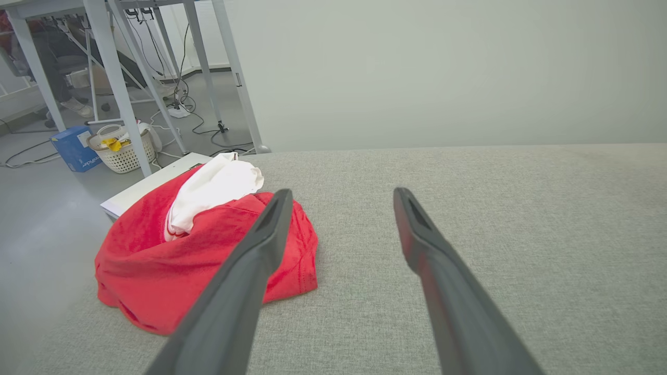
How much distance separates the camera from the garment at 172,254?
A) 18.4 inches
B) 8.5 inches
B
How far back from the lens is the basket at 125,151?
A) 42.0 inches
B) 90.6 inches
A
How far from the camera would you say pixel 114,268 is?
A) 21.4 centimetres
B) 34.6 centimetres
A
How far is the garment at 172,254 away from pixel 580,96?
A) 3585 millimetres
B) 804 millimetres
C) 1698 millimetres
B
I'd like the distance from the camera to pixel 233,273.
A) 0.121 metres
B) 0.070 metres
B
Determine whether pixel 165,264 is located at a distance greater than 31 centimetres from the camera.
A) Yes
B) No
B
